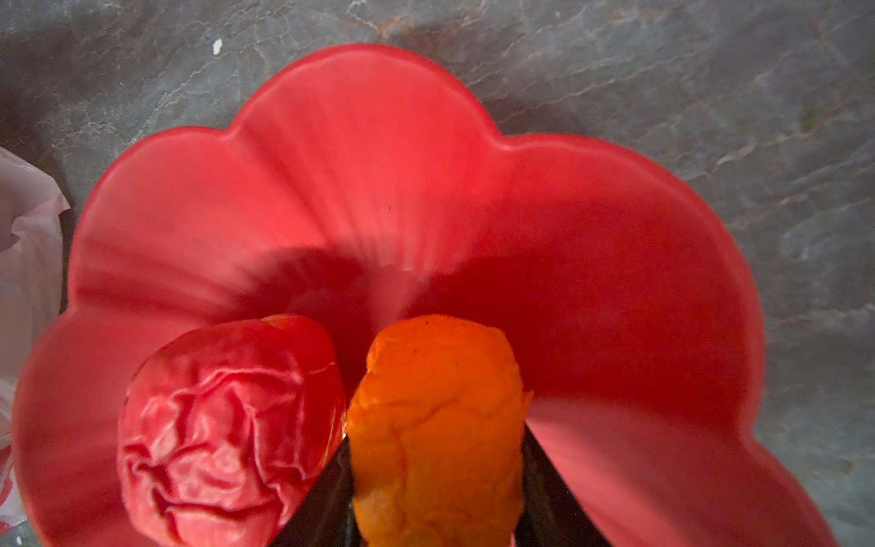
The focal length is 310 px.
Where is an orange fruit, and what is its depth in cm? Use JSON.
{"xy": [436, 402], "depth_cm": 7.1}
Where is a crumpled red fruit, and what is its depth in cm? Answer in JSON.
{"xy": [226, 427], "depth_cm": 8.6}
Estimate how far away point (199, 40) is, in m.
0.162
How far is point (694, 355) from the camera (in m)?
0.077
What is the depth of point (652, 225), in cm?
7.8
